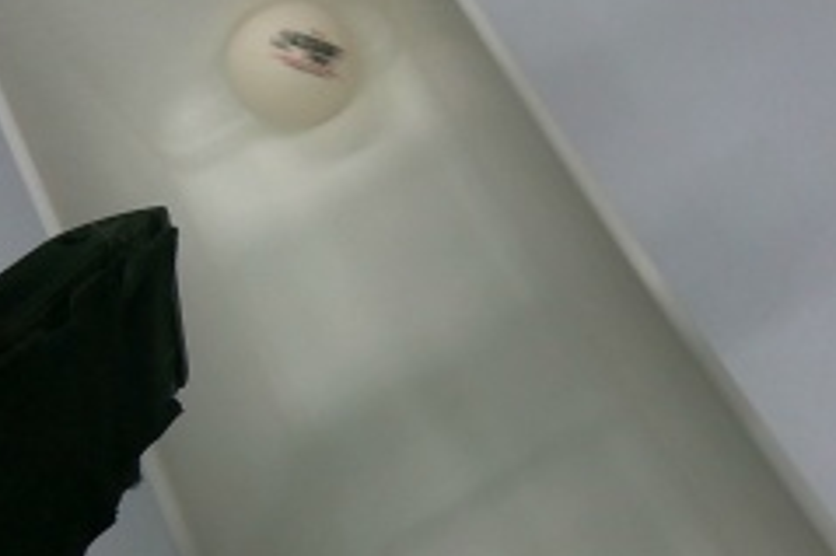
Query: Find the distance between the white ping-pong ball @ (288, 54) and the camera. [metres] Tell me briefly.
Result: From the viewpoint of this photo, the white ping-pong ball @ (288, 54) is 0.225 m away.
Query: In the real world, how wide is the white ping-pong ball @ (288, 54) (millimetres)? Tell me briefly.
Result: Width-wise, the white ping-pong ball @ (288, 54) comes in at 37 mm.
